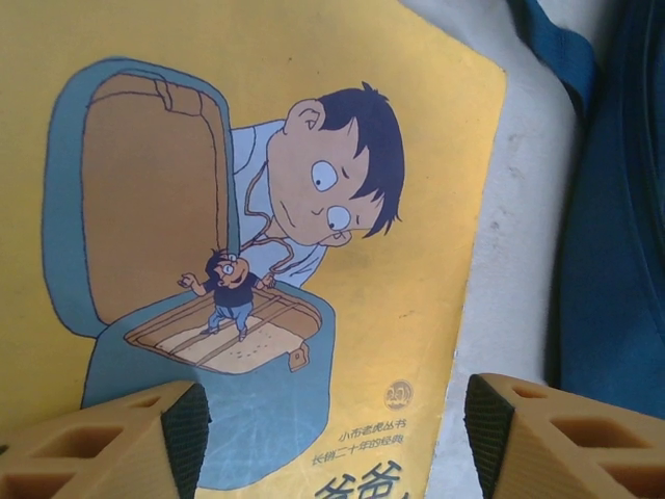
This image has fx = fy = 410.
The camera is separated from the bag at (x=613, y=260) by 18 centimetres.
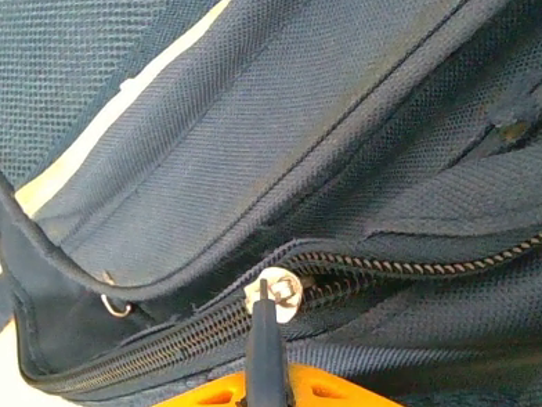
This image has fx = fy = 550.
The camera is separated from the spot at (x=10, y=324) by 30 centimetres.
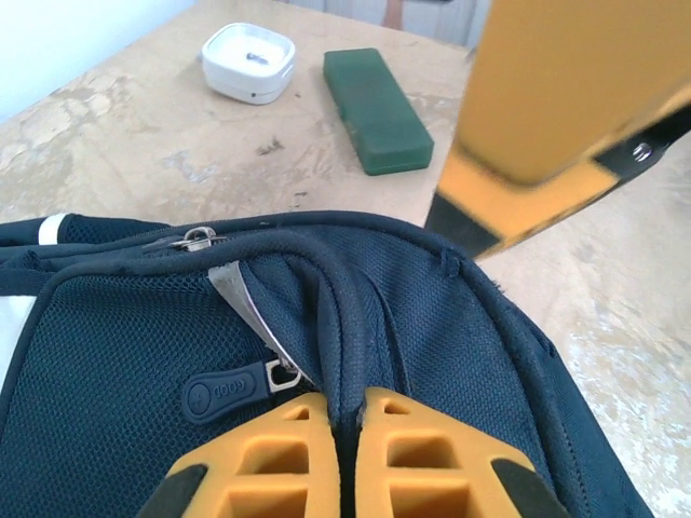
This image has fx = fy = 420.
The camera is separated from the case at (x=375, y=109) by 43 centimetres.
